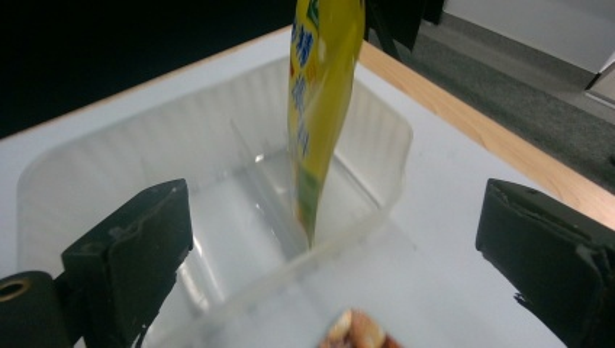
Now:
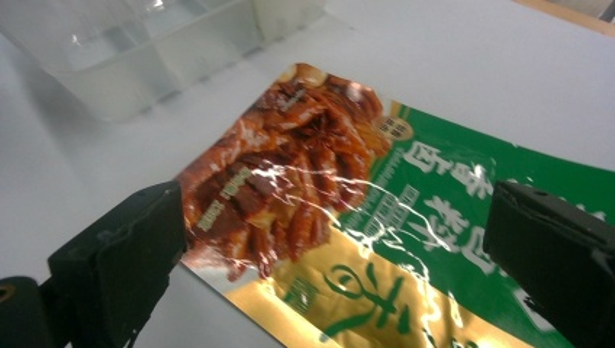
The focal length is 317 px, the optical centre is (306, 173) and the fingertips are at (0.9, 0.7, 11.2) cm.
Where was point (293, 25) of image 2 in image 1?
[352, 241]
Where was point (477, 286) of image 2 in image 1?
out of view
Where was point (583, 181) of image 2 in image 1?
out of view
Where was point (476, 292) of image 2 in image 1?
out of view
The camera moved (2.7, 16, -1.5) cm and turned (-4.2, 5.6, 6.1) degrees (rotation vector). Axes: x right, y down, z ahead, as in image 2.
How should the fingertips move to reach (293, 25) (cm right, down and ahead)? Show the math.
Match in image 1: (352, 241)
Lens distortion: small
Without the rotation = (352, 241) rotated by (4.2, -5.6, -6.1) degrees = (326, 213)
Disparity in y = 213 − 25 = 188 px
Pixels from centre = 213 − 173 = 40 px
Depth = (focal length × move down − pixels from centre × move ahead) ÷ disparity = (317 × 16 − 40 × (-1.5)) ÷ 188 = (5072 − (-60)) ÷ 188 = 5132 ÷ 188 = 27.3 cm
Right of the camera ≈ -1.1 cm
Down from the camera ≈ -12.9 cm
Offset = (right, down, depth) − fingertips = (-1.1, -12.9, 27.3) − (0.9, 0.7, 11.2) = (-2.0, -13.6, 16.1) cm
Is that point where the fingertips would close? no
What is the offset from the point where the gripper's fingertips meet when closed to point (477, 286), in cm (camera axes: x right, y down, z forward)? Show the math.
Match in image 1: out of view, so can't triangulate
Estimated depth ≈ 14.6 cm
Right of the camera ≈ 8.0 cm
Down from the camera ≈ 5.3 cm
Offset = (right, down, depth) − fingertips = (8.0, 5.3, 14.6) − (0.9, 0.7, 11.2) = (7.1, 4.6, 3.4) cm
Is that point where the fingertips would close? no
